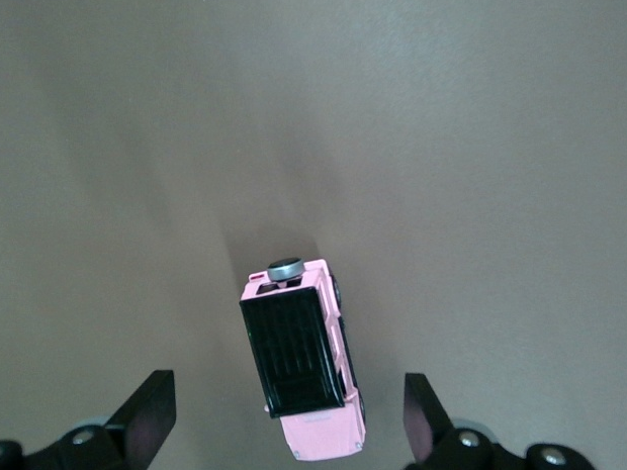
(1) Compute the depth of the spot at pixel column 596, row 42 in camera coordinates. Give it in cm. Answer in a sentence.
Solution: From the look of it, the spot at pixel column 596, row 42 is 22.1cm from the camera.
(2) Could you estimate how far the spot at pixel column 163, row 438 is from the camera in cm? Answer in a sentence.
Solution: Relative to the camera, the spot at pixel column 163, row 438 sits at a depth of 14.0cm.
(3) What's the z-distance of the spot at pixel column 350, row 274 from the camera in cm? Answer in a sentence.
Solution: The spot at pixel column 350, row 274 is at a depth of 25.2cm.
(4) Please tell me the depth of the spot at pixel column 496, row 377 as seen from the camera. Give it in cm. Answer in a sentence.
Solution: The camera depth at the spot at pixel column 496, row 377 is 25.0cm.
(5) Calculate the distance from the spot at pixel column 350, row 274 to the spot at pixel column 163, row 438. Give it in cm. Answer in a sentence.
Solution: The segment joining the spot at pixel column 350, row 274 and the spot at pixel column 163, row 438 has a length of 14.5cm.
